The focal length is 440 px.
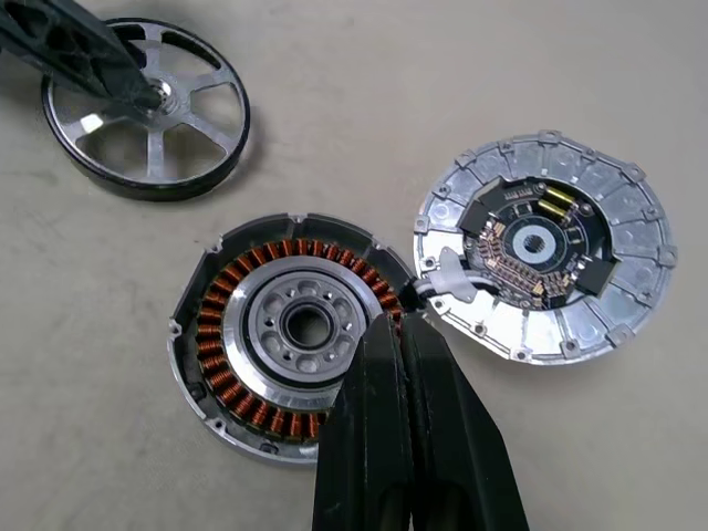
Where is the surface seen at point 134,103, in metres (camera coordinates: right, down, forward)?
(-0.081, -0.062, 0.166)

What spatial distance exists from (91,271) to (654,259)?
20.2 cm

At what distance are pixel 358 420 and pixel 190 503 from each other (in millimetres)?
104

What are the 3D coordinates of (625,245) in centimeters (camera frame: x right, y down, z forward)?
(9.5, -0.7, 14.8)

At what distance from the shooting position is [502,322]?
0.493 feet

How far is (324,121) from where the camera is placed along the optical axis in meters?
0.226

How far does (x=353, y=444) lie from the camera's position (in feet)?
0.208

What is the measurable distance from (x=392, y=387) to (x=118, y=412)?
118mm

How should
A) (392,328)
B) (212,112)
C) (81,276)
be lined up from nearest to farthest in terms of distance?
(392,328) < (81,276) < (212,112)

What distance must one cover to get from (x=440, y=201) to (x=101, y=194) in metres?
0.139

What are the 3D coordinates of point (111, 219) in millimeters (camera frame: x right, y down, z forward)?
(-96, -18, 178)

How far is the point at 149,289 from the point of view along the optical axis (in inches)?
6.64

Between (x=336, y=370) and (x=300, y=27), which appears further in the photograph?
(x=300, y=27)

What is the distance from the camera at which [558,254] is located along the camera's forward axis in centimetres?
15.6

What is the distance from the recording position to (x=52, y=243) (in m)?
0.169

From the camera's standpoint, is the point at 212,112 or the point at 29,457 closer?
the point at 29,457

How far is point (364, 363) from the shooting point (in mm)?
77

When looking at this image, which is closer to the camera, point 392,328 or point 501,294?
point 392,328

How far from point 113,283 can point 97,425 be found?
52 millimetres

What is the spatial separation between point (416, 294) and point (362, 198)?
66 mm

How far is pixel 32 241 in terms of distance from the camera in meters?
0.168

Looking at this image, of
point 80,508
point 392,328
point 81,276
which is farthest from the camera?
point 81,276

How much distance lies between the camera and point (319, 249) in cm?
16.4
